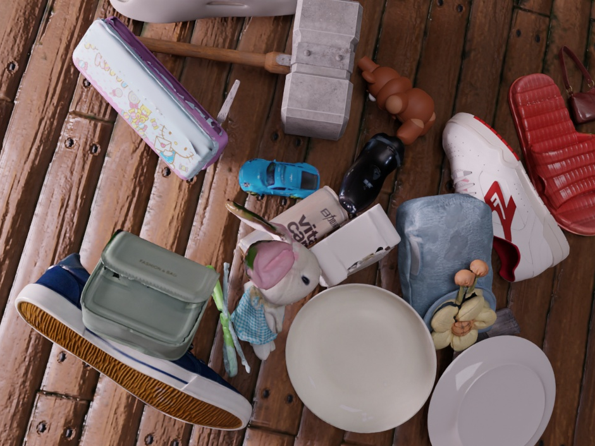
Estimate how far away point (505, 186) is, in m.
0.72
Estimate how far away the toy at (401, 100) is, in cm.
77.8
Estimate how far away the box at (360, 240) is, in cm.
71.6
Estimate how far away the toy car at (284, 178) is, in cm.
75.1
